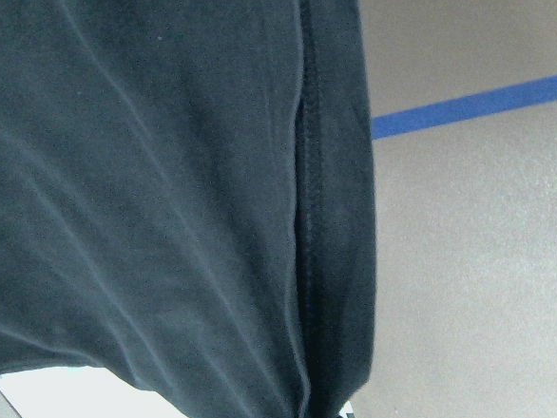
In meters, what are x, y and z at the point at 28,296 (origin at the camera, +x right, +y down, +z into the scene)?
(-0.138, 0.049, 0.244)

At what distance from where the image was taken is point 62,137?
0.20 metres

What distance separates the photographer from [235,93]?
164 millimetres

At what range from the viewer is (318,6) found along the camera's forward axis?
0.478 feet

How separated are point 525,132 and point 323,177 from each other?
3.80 inches

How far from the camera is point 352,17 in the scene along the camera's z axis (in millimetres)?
151

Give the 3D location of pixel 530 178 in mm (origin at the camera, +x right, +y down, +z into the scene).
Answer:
(108, -13, 188)

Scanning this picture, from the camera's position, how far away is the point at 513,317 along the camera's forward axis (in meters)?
0.22

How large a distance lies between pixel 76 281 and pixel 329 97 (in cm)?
16.7

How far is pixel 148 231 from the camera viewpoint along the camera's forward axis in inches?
7.87

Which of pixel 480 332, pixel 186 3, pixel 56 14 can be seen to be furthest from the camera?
pixel 480 332

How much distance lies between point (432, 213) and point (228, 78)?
0.11m

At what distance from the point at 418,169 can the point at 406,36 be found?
0.06m

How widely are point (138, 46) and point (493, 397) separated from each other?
0.26 metres

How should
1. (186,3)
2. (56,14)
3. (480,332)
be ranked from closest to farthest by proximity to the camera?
(186,3), (56,14), (480,332)

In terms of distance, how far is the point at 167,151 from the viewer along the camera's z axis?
17.5 centimetres

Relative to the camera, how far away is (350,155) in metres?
0.15

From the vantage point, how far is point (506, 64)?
0.17m

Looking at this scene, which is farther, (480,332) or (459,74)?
(480,332)

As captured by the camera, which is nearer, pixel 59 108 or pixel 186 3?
pixel 186 3

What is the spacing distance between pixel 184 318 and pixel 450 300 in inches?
5.25

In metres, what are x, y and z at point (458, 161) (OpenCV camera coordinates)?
(0.079, -0.021, 0.191)

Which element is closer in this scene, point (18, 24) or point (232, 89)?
point (232, 89)
